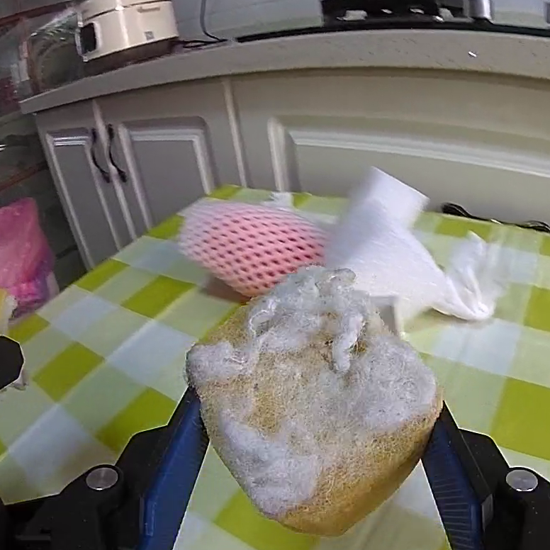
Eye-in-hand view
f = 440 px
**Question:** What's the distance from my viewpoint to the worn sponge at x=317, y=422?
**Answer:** Depth: 97 millimeters.

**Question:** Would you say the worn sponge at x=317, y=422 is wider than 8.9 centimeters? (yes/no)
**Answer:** No.

